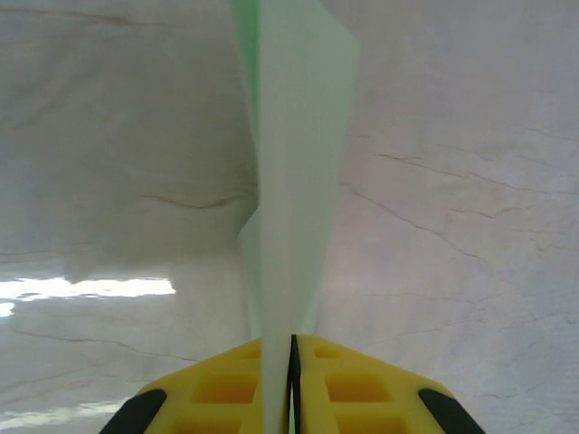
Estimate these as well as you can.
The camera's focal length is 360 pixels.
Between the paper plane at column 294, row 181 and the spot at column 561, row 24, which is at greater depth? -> the spot at column 561, row 24
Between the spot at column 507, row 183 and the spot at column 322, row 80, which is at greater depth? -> the spot at column 507, row 183
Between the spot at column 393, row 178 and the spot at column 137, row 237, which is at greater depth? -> the spot at column 393, row 178
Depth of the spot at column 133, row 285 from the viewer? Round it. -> 11 centimetres
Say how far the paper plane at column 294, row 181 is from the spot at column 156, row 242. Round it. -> 5 centimetres
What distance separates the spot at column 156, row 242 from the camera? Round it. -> 11 centimetres
